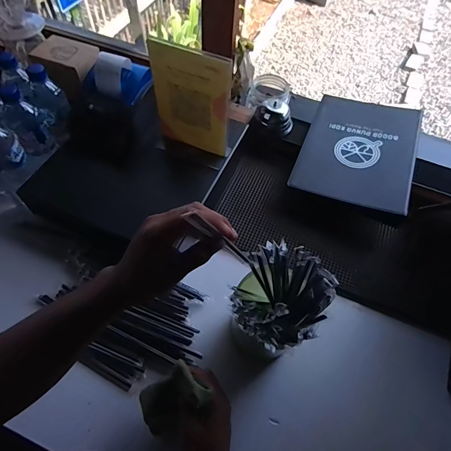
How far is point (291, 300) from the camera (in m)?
0.444
